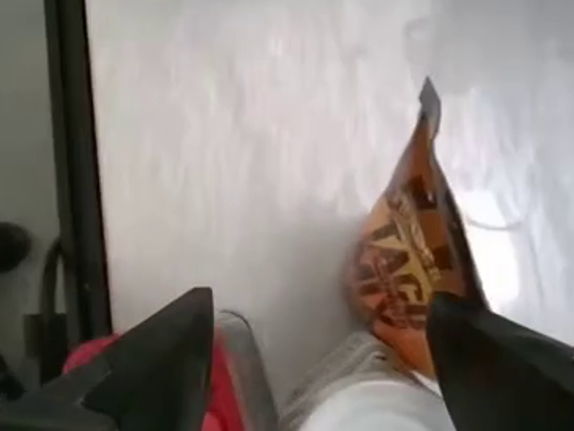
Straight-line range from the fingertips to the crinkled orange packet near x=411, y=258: 4 centimetres.
